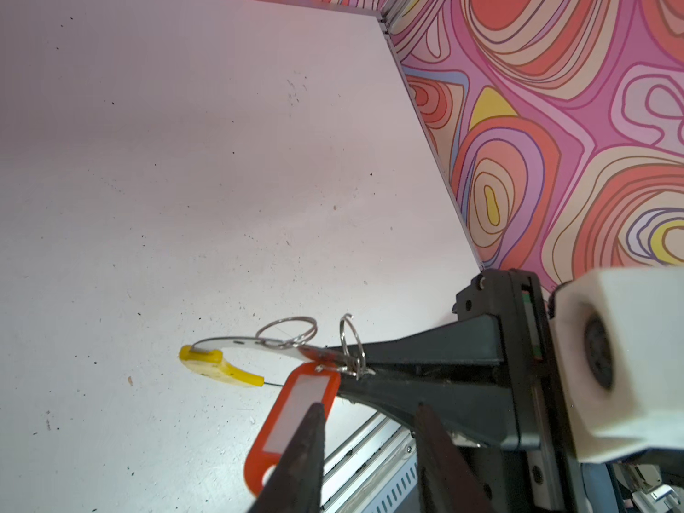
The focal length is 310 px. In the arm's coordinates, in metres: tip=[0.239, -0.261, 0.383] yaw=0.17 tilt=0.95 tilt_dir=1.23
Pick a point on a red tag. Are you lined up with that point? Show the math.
Red tag: pixel (310, 386)
Where the gripper would land if lowered straight down: (199, 376)
Offset right in the picture ≈ -0.005 m, after correcting for the viewing angle (in raw pixels, the point is right of the landing spot)
Offset up in the picture ≈ 0.009 m, after correcting for the viewing angle (in raw pixels, the point is below the landing spot)
Picture right, in the arm's axes = (cos(yaw), sin(yaw)) = (cos(0.17), sin(0.17)) = (0.986, 0.169)
Picture up, in the arm's axes = (-sin(yaw), cos(yaw)) = (-0.169, 0.986)
Move = offset right × picture right + offset up × picture up = -0.005 × (0.986, 0.169) + 0.009 × (-0.169, 0.986) = (-0.006, 0.008) m
Goal = tip + move = (0.239, -0.261) + (-0.006, 0.008) = (0.233, -0.253) m
Length of the move = √((-0.006)² + 0.008²) = 0.010 m
Lined up (within 0.02 m)? 0.010 < 0.02, so yes
